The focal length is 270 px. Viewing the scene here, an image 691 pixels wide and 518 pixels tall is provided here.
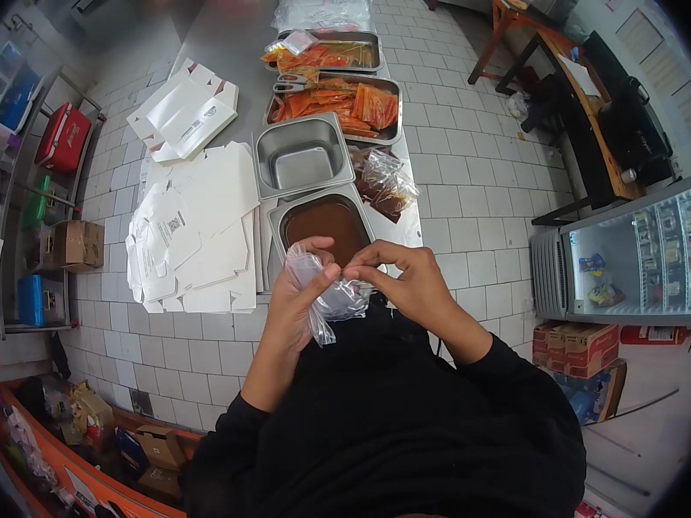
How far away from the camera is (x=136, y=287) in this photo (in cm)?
48.3

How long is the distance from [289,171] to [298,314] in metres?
0.359

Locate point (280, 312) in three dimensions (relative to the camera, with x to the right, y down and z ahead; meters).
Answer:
(-0.071, 0.059, 0.284)

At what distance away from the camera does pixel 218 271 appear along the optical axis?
0.497 metres

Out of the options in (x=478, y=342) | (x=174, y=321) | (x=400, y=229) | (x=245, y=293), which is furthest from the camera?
(x=174, y=321)

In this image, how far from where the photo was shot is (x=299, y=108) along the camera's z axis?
21.37 inches

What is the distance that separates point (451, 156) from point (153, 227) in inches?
63.34

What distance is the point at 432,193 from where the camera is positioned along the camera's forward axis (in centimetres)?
144.3

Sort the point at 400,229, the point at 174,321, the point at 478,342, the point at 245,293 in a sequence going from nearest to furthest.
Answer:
the point at 478,342
the point at 245,293
the point at 400,229
the point at 174,321

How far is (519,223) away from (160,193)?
184.4cm

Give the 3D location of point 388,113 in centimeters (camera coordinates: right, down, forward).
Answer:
(10.2, -33.2, 53.7)

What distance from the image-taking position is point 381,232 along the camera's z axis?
1.796ft

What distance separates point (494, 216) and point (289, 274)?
1.557 meters

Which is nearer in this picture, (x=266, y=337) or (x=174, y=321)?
(x=266, y=337)

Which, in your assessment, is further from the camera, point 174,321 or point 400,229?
point 174,321

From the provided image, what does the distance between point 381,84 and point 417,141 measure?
1037 millimetres

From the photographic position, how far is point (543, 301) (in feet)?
4.144

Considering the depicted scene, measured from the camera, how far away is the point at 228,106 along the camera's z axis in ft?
1.765

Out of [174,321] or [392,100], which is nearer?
[392,100]

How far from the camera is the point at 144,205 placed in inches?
19.90

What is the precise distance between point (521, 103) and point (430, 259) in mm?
2141

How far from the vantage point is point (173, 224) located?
19.69 inches

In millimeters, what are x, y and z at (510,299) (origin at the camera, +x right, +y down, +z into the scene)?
(1017, 256, 1400)
